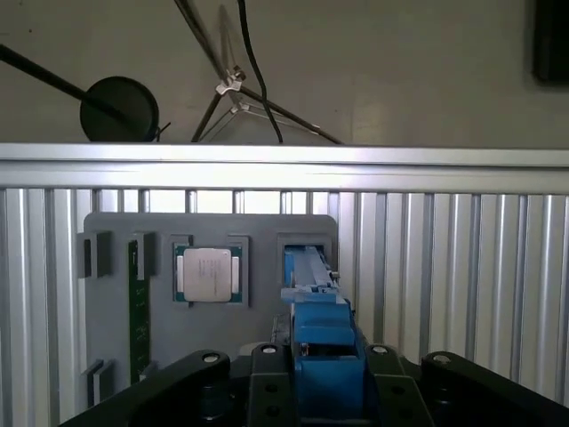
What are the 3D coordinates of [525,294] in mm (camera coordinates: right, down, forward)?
(205, 64, 296)

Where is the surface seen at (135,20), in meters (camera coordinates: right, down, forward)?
(-0.464, -0.616, 1.087)

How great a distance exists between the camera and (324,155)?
0.947 ft

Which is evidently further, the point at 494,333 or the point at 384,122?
the point at 384,122

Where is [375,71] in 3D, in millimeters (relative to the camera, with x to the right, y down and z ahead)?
(286, -459, 1095)

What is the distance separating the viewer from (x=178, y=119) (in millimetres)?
1084

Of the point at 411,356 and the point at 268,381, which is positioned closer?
the point at 268,381

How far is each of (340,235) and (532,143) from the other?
1118 mm

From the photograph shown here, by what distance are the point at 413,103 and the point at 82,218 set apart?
1.05 metres

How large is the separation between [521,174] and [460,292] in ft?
0.37

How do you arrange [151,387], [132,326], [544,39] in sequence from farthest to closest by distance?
[544,39], [132,326], [151,387]

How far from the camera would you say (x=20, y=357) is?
0.935ft

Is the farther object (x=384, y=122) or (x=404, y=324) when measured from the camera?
(x=384, y=122)

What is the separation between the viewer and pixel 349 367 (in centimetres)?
10.9

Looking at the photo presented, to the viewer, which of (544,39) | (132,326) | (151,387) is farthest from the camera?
(544,39)

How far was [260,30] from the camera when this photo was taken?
42.98 inches

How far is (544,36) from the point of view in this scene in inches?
42.01

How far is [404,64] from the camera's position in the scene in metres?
1.10

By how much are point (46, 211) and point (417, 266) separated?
31.4 centimetres

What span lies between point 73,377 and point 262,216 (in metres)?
0.20

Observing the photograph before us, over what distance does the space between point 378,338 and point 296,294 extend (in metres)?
0.18

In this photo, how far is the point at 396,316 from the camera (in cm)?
29.5

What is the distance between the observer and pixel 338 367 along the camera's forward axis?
0.357 ft
